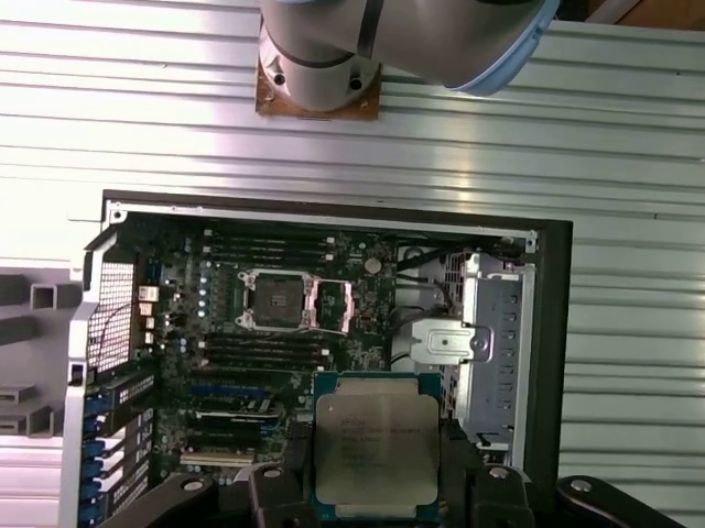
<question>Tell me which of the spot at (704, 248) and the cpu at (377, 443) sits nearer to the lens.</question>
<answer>the cpu at (377, 443)</answer>
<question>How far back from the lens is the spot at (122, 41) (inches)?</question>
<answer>22.1 in</answer>
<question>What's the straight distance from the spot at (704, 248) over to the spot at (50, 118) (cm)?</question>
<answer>88.5 cm</answer>
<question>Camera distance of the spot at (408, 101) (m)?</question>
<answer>0.576 m</answer>
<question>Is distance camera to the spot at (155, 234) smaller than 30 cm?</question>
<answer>no</answer>
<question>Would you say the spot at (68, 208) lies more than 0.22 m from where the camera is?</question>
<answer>yes</answer>
